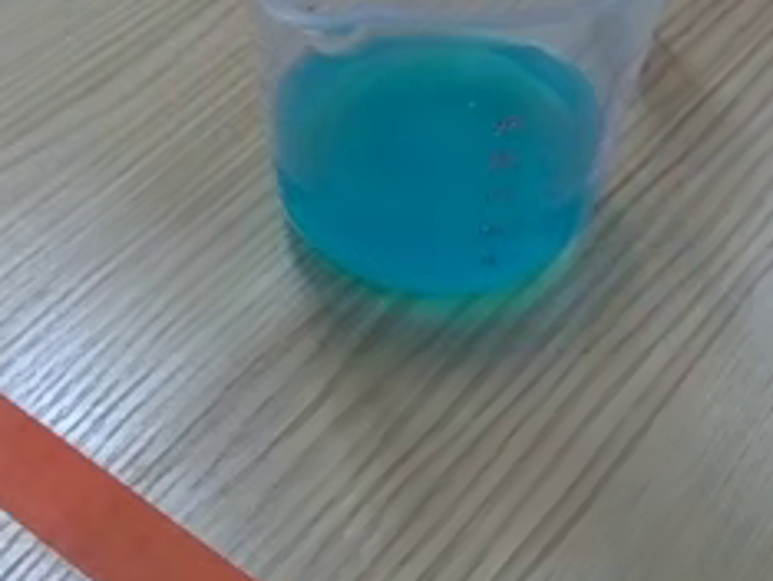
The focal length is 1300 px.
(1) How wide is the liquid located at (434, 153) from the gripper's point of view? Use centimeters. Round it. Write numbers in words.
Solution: seven centimetres
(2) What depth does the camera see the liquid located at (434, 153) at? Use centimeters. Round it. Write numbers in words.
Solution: twenty-six centimetres
